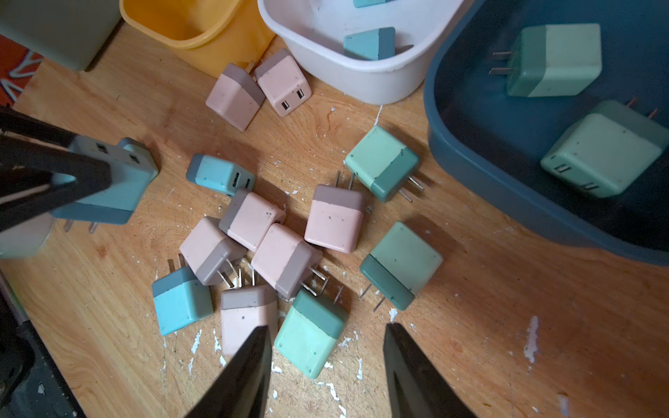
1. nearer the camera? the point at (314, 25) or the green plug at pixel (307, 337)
green plug at pixel (307, 337)
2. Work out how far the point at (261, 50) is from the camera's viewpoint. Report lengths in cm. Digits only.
25.9
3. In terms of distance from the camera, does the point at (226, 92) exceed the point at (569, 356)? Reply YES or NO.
YES
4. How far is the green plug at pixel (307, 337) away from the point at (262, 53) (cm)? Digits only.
27.2
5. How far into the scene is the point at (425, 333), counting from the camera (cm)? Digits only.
17.6
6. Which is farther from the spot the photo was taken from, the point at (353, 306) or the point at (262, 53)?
point at (262, 53)
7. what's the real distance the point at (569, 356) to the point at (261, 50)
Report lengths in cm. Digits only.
35.6
